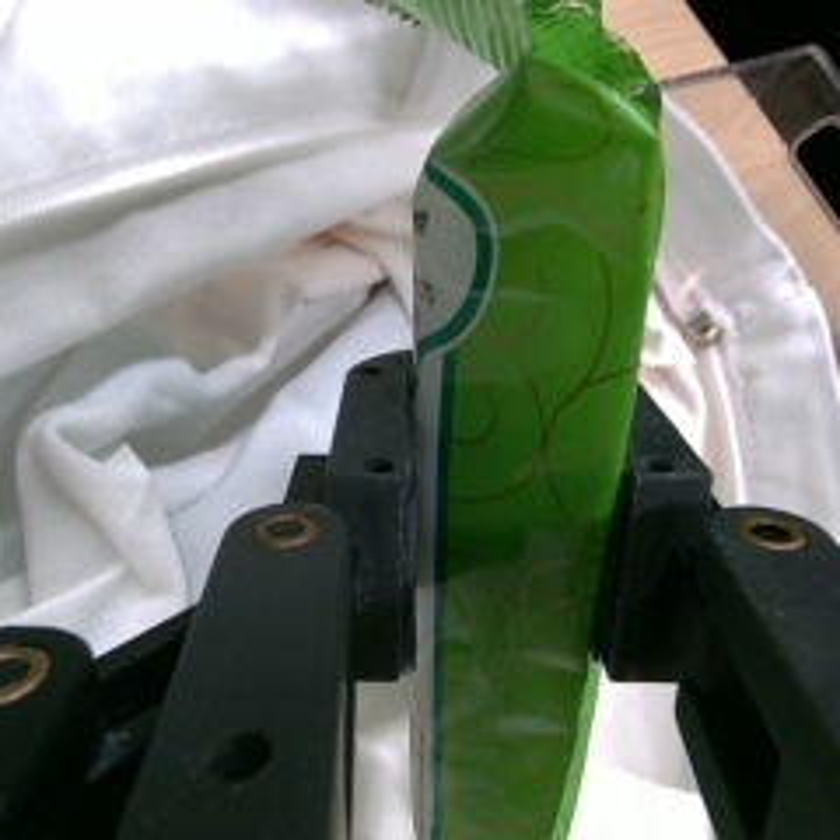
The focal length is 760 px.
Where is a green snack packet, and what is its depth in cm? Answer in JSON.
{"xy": [540, 187], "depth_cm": 7.0}
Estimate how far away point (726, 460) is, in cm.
21.3
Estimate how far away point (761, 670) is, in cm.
6.2
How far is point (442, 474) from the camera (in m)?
0.084
